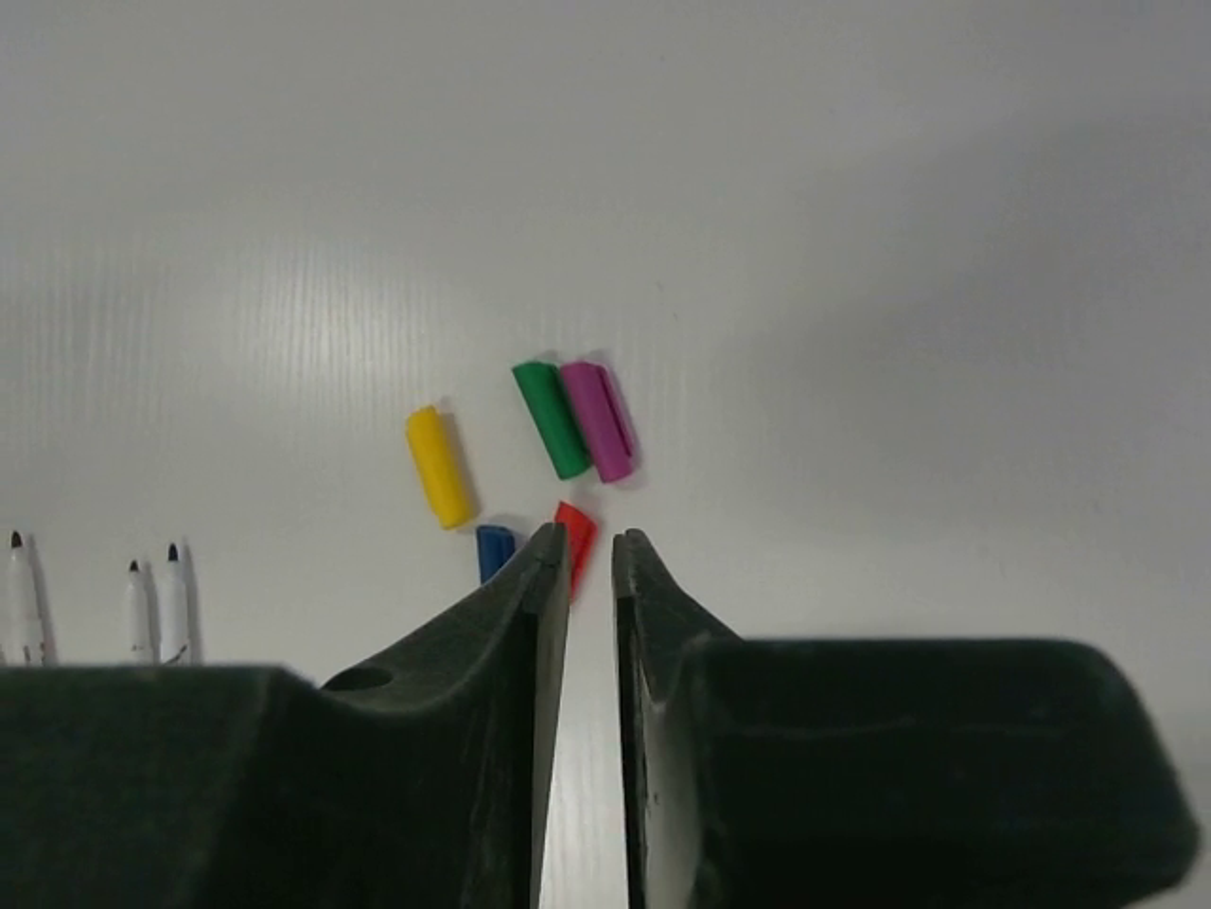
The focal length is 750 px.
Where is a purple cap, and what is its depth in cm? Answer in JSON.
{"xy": [587, 379], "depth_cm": 24.7}
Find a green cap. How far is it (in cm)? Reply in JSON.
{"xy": [536, 377], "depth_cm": 24.9}
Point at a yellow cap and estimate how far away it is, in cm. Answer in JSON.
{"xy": [439, 472], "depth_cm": 25.5}
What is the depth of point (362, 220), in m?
0.274
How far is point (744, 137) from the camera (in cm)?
24.9
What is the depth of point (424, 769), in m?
0.048
